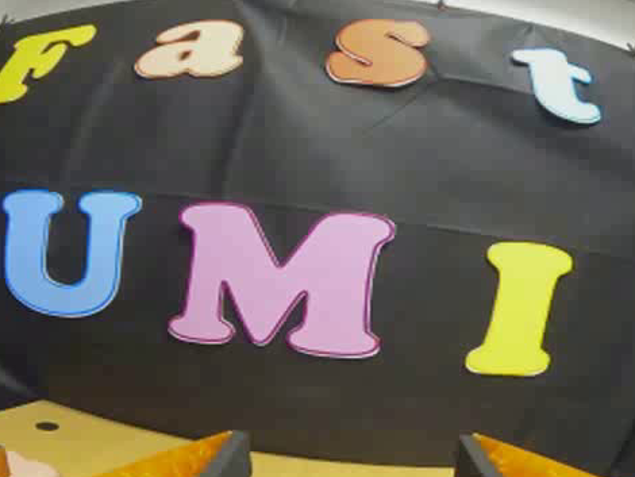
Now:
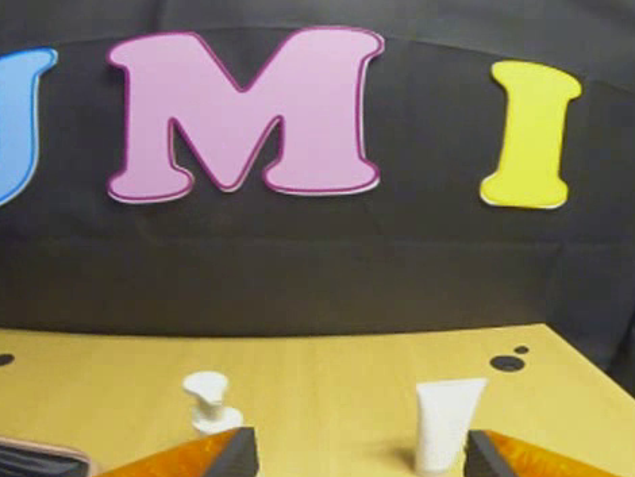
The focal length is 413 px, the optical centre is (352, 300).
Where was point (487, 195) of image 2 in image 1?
[472, 365]
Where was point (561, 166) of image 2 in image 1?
[544, 338]
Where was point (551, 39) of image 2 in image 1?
[550, 213]
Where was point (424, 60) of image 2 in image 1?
[429, 243]
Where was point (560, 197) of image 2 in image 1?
[541, 365]
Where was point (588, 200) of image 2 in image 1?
[569, 365]
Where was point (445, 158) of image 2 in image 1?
[437, 332]
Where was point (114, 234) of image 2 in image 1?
[166, 357]
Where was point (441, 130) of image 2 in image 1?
[435, 309]
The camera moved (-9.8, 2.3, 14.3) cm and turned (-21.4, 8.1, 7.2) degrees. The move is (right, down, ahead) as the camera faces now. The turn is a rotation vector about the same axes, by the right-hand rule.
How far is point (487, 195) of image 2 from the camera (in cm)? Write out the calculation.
In image 1: (472, 365)
Lens distortion: too large to triangulate
Depth by eye: about 59.7 cm
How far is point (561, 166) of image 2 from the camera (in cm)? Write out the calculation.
In image 1: (544, 338)
Lens distortion: too large to triangulate
Depth by eye: about 58.6 cm
